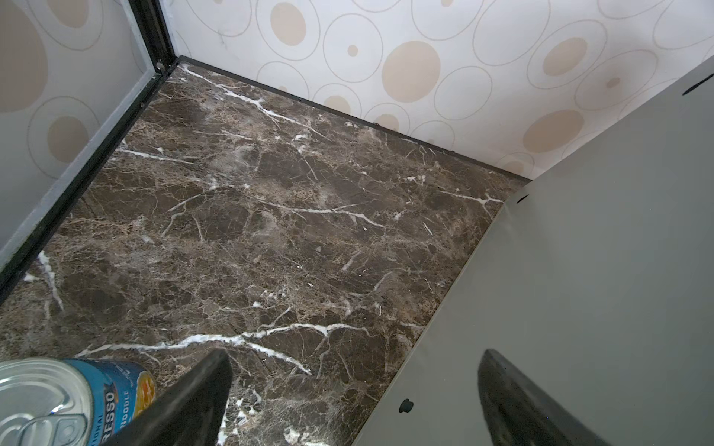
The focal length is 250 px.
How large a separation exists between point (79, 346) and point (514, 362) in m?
0.398

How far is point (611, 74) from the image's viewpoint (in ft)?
1.410

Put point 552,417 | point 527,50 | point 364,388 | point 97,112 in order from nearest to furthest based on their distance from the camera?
point 552,417
point 364,388
point 97,112
point 527,50

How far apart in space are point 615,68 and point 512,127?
0.160m

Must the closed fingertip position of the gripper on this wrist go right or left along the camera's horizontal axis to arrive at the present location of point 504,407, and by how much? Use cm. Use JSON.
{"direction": "right", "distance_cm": 4.9}

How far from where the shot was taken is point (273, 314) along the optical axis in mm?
308

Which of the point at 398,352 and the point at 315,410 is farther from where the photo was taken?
the point at 398,352

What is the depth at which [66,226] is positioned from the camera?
282 millimetres

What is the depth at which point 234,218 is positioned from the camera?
0.344 meters

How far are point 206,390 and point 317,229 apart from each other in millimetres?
298

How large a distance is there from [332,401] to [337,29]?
50.6 cm

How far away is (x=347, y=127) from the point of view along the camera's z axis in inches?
19.14

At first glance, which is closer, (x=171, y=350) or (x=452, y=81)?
(x=171, y=350)

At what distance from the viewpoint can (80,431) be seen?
0.493ft

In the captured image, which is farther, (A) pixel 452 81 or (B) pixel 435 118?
(B) pixel 435 118

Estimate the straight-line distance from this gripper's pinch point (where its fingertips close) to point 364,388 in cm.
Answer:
25.1

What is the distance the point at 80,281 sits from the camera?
266 mm

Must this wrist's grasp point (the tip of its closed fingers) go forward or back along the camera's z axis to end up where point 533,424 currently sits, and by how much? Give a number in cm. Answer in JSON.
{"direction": "back", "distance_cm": 2.7}

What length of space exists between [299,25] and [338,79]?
0.333 ft

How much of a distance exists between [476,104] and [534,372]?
46.8 cm

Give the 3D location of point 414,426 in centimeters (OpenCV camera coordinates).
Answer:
(5.4, 16.8, 22.1)

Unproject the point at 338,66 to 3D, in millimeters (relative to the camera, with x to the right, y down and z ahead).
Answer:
(-28, -269, 460)

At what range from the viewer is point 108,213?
30.1 cm

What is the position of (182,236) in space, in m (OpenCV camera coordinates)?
(-0.216, 0.016, 0.314)

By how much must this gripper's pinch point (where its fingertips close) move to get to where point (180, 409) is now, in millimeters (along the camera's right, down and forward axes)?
(-47, -3, -25)

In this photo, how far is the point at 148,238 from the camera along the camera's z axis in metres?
0.302

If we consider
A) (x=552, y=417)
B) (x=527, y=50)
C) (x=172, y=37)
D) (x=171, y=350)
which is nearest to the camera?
(x=552, y=417)
